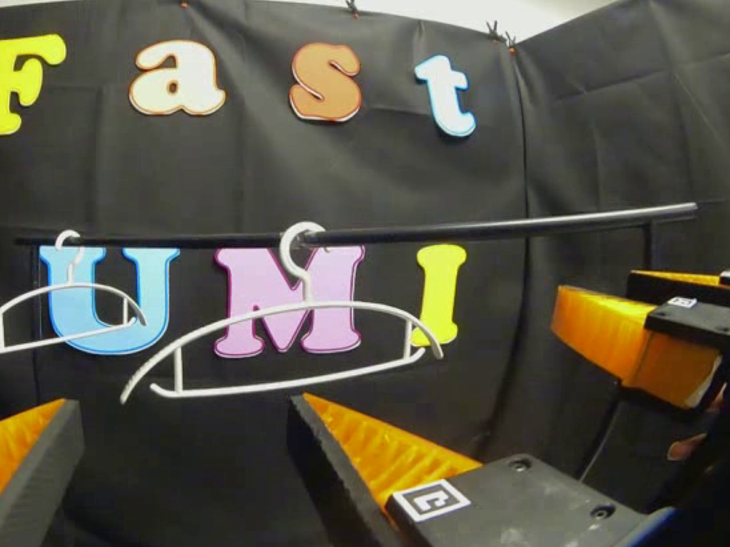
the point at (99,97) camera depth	0.783 meters.
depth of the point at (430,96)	1.130 meters.
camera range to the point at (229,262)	0.917 meters.
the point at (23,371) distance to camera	0.738 meters.
